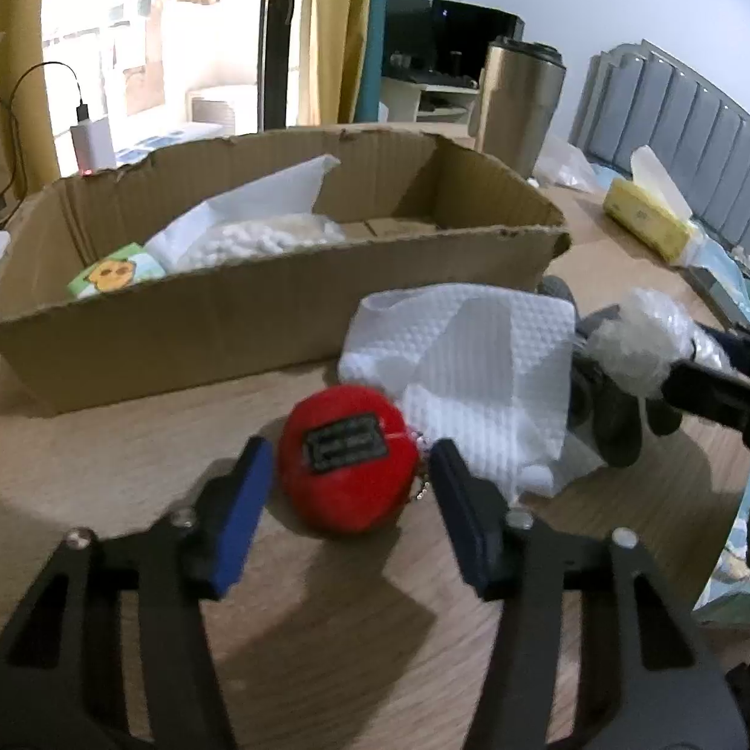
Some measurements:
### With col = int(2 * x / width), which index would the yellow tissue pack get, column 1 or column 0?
column 1

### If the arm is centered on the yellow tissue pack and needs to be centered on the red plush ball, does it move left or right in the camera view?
left

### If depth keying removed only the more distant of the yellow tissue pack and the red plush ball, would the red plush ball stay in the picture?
yes

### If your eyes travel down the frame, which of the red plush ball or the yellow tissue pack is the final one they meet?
the red plush ball

